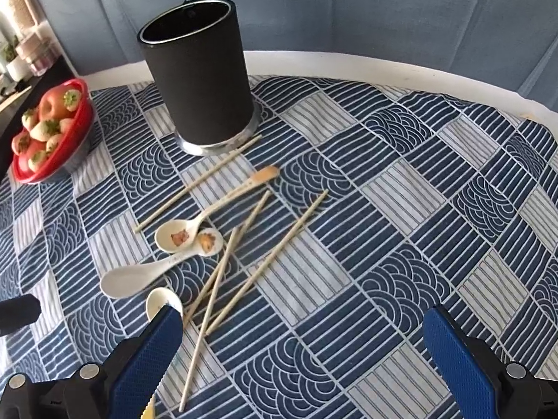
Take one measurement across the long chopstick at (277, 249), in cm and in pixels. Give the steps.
True size ≈ 19.0 cm
Opposite edges: (205, 334), (328, 191)
Apparent size = √((328 - 205)² + (334 - 191)²) = 189 px
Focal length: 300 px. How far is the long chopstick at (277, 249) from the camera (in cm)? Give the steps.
Distance from the camera = focal length × true size / apparent size = 300 × 19.0 / 189 = 30.2 cm
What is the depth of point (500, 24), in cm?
28.3
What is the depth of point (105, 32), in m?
0.39
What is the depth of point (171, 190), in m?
0.33
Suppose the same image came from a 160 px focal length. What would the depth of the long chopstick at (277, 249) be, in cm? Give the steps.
Distance from the camera = focal length × true size / apparent size = 160 × 19.0 / 189 = 16.1 cm
